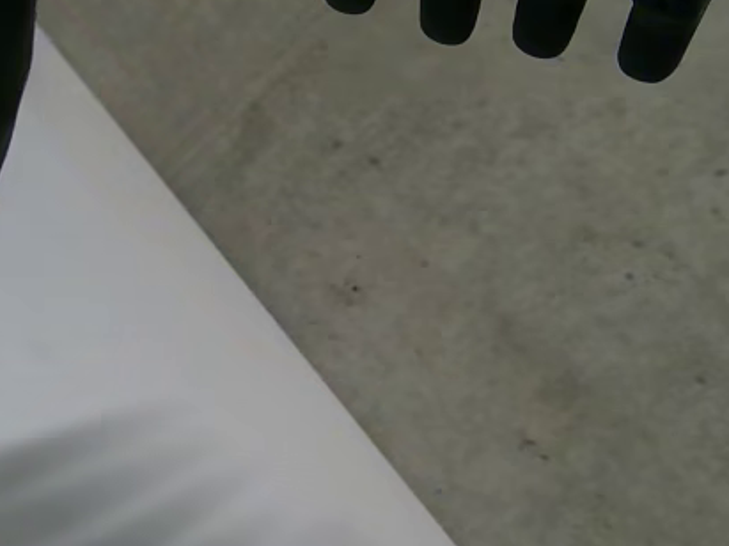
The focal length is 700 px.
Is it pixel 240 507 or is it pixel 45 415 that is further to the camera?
pixel 240 507

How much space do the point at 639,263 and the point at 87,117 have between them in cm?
50.1

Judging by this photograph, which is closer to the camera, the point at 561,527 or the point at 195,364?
the point at 195,364

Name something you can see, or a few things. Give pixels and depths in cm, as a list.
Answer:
- concrete floor (612, 316): 59.6 cm

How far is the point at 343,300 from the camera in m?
0.65

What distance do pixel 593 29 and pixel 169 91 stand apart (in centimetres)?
39.9

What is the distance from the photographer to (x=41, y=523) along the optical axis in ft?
0.79

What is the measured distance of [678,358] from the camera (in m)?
0.58

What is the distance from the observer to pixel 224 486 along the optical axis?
36.0cm

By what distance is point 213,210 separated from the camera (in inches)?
26.73

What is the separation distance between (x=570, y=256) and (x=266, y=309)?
0.911 ft

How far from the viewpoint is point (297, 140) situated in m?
0.66

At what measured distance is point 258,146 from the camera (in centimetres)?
67.1

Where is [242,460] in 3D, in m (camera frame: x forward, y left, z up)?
(0.398, 0.071, -0.108)

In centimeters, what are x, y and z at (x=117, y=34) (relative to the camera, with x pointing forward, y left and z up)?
(70.8, 25.4, 24.5)

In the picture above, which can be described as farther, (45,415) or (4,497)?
(45,415)

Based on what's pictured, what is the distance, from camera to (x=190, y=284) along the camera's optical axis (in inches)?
21.05

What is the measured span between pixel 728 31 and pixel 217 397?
49.6 cm
